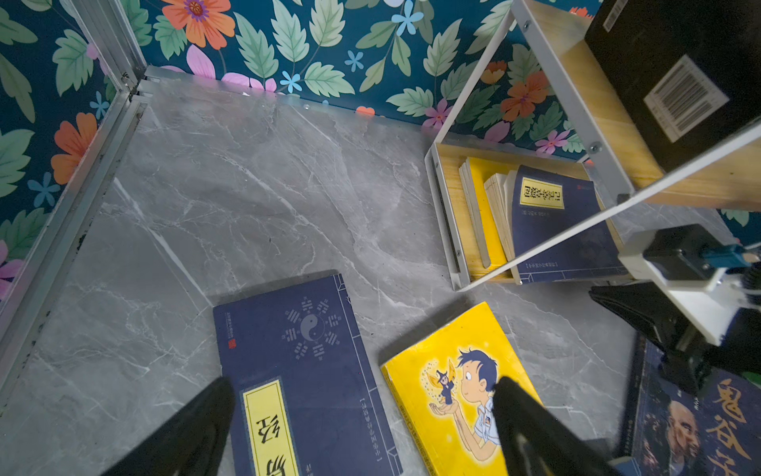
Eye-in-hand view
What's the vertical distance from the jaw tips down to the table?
~0.188 m.
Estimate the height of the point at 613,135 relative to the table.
~0.210 m.
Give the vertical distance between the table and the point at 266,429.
~0.018 m.
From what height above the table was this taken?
~0.292 m.
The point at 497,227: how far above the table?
~0.057 m.
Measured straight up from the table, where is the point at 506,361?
~0.019 m.
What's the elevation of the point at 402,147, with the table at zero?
~0.000 m.
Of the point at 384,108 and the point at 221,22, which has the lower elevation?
The point at 384,108.
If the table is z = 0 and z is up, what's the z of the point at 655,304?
~0.117 m.
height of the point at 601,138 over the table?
~0.210 m.
